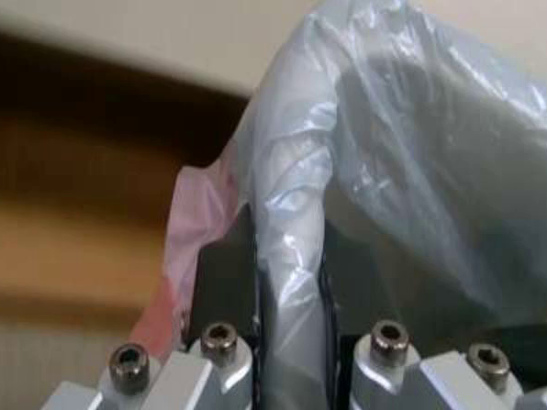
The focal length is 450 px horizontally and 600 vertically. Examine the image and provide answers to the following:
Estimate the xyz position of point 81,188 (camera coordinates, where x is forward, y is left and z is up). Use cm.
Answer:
(51.4, 22.8, 1.5)

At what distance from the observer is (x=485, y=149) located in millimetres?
168

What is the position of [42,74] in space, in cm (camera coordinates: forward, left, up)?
(59.9, 32.0, 13.6)

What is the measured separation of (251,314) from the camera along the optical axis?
0.099 m

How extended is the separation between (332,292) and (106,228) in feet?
1.449

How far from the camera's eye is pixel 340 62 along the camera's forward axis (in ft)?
0.452

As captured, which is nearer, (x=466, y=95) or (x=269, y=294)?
(x=269, y=294)

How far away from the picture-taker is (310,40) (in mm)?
138

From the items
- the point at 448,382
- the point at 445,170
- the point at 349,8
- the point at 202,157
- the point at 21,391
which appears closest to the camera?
the point at 448,382

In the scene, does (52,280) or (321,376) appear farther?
(52,280)

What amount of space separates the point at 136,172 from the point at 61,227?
0.119 metres

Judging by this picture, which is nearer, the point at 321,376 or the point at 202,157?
the point at 321,376

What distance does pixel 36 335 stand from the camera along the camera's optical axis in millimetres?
438

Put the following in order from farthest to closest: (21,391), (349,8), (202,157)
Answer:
(202,157)
(21,391)
(349,8)

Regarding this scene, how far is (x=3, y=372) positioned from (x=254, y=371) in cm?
43.1

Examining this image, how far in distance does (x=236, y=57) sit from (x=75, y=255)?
260 millimetres

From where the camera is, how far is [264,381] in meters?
0.104

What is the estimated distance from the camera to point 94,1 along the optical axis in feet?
0.897

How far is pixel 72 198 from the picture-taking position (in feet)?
1.640

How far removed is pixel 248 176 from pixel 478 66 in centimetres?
8.4

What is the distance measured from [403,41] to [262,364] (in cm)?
9.0

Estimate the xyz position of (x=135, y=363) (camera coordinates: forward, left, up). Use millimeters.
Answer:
(91, 29, -25)

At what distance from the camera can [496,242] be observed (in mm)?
191
